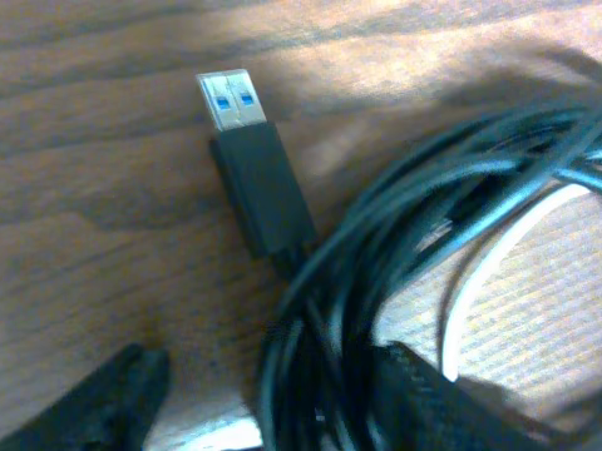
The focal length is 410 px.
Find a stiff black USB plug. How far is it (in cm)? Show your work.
Pixel: (250, 169)
Endpoints: (216, 73), (293, 267)
Size in pixels = √((293 - 216)² + (267 - 73)²) = 209 px
True size ≈ 4.9 cm
Depth = focal length · true size / size in pixels = 410 · 4.9 / 209 = 9.6 cm
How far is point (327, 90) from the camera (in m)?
0.099
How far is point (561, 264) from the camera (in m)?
0.112
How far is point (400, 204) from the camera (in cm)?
8.9
